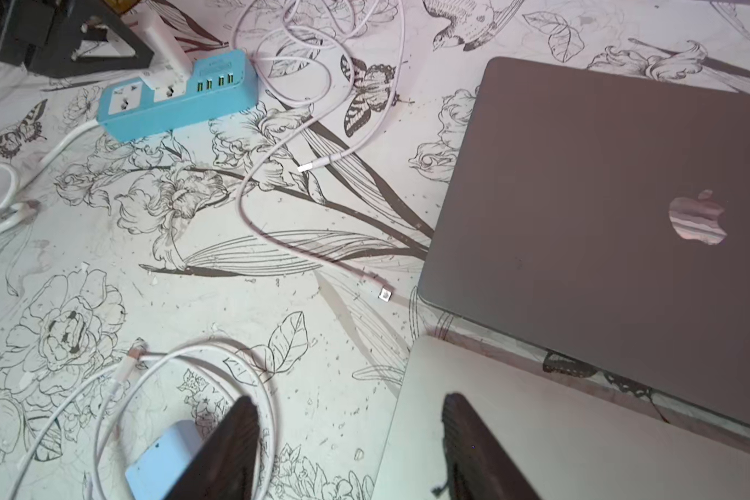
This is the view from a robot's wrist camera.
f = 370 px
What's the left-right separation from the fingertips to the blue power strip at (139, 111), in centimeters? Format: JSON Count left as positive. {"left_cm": 20.6}
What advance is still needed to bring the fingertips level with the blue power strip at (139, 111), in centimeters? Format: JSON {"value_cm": 29.7}
